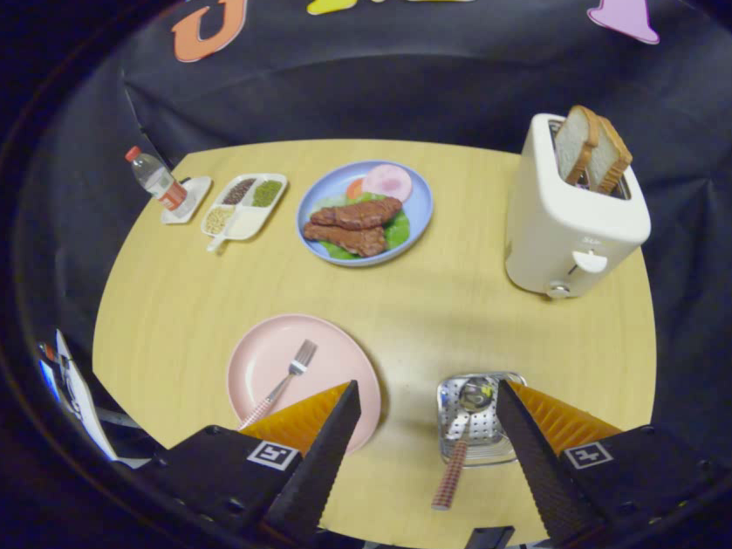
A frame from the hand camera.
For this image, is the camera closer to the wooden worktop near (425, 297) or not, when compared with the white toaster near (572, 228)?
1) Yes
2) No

2

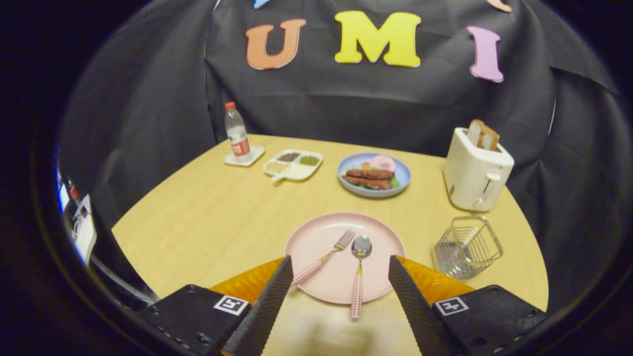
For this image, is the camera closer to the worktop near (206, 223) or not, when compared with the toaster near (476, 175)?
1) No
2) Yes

1

